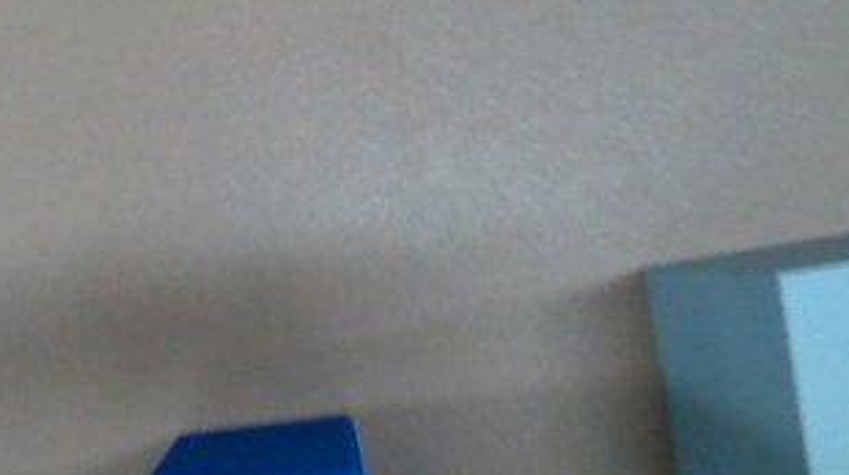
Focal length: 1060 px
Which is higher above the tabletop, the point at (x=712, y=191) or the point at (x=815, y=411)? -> The point at (x=815, y=411)
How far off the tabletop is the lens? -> Approximately 0.27 m
